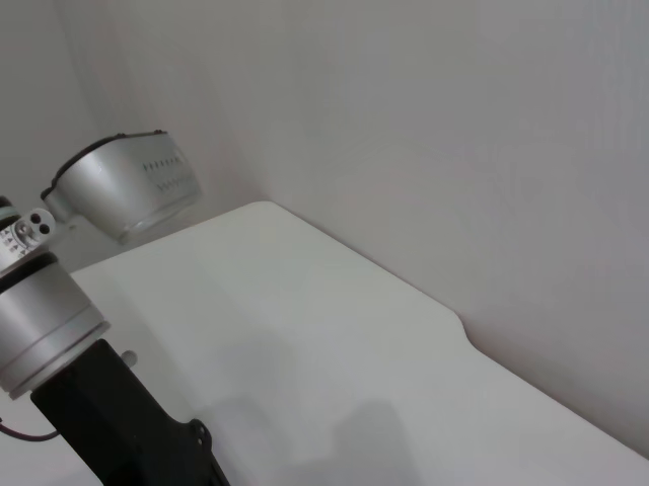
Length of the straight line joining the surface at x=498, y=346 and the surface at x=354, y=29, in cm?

31.4 centimeters

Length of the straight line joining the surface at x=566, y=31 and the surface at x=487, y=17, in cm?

6.0 centimeters

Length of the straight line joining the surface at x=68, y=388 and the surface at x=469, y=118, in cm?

33.3 centimeters

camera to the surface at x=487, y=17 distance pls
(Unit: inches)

16.5 inches

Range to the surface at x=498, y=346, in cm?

56.8 centimeters

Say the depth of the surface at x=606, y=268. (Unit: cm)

43.2 centimeters

